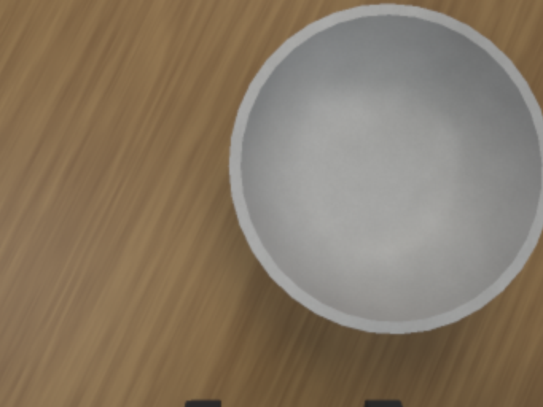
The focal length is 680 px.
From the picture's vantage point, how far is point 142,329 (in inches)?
7.89

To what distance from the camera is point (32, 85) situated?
19.6 cm

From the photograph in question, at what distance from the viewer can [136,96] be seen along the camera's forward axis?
199 mm

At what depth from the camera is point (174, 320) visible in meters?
0.20

